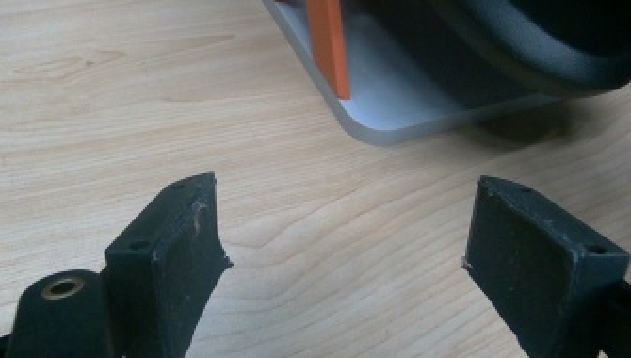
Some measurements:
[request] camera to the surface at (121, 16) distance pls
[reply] 28.4 cm
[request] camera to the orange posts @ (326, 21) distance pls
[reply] 22.8 cm
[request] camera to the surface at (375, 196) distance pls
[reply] 21.1 cm
